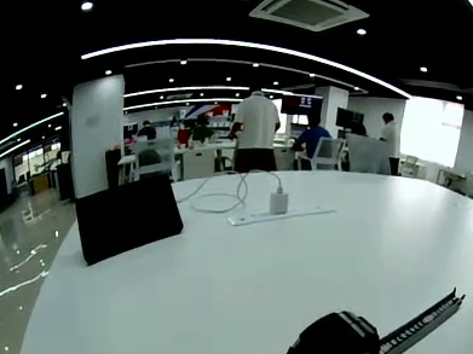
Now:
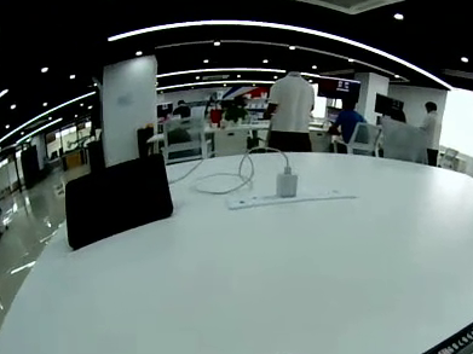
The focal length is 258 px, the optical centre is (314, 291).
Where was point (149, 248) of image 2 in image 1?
[171, 260]
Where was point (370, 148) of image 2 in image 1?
[333, 161]
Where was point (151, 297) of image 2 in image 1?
[191, 298]
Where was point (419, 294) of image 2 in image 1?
[401, 282]
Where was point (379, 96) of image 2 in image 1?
[340, 109]
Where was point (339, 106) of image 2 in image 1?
[303, 123]
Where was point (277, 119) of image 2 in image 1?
[243, 137]
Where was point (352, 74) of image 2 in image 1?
[313, 88]
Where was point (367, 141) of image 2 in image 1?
[329, 156]
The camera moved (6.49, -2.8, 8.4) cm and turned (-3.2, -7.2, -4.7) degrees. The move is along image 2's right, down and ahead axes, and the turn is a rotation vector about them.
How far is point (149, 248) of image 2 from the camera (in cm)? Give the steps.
Same point in image 1: (171, 260)
Lens distortion: too large to triangulate
Depth by eye ≈ 34.1 cm
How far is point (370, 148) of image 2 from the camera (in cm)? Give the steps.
Same point in image 1: (333, 161)
Lens distortion: too large to triangulate
Depth by eye ≈ 287.5 cm
